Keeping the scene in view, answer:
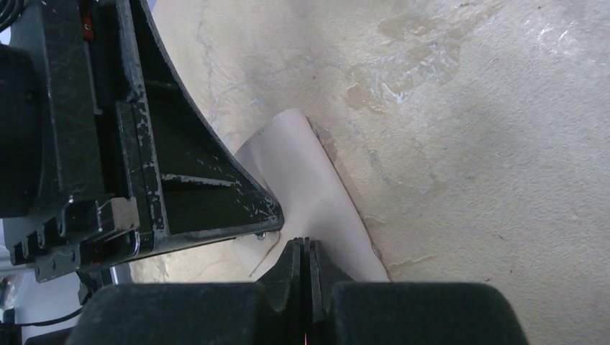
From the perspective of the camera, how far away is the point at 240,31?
233mm

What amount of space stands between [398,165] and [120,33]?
12.4 centimetres

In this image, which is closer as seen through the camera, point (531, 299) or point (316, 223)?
point (531, 299)

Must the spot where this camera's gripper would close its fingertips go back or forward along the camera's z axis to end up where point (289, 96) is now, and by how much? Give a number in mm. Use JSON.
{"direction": "forward", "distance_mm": 49}

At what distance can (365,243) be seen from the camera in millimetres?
149

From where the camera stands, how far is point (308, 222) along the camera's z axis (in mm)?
161

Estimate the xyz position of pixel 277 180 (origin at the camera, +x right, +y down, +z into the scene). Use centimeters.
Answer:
(-1.8, 0.2, 17.5)

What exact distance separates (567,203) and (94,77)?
16.6cm

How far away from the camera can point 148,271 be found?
0.302 metres

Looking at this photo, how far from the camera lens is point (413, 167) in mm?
142

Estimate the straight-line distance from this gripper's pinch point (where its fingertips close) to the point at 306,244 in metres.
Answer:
0.014

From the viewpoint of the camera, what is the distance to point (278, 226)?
165 millimetres

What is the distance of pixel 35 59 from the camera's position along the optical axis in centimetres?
9.3

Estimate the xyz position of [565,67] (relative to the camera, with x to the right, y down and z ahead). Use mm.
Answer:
(91, -38, 109)

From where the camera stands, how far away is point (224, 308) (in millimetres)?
33

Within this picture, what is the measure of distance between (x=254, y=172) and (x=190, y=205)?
0.061 m

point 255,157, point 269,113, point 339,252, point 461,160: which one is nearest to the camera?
point 461,160

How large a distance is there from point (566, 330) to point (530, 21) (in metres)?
0.112

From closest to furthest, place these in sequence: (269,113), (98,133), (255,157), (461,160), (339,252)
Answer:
(98,133) → (461,160) → (339,252) → (255,157) → (269,113)

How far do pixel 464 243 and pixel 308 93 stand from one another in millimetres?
116

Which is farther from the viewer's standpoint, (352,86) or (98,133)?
(352,86)

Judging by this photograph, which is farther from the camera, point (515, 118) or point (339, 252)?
point (339, 252)

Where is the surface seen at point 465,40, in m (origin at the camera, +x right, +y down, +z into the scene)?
(0.066, -0.058, 0.131)

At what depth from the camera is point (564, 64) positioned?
110mm

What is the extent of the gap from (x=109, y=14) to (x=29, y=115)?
4.8 centimetres

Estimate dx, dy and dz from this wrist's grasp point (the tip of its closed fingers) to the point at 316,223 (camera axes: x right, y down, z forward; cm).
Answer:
(0.6, -1.2, 1.2)

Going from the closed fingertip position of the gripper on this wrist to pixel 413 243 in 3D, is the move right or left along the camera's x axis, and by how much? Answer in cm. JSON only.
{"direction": "right", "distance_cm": 4.8}
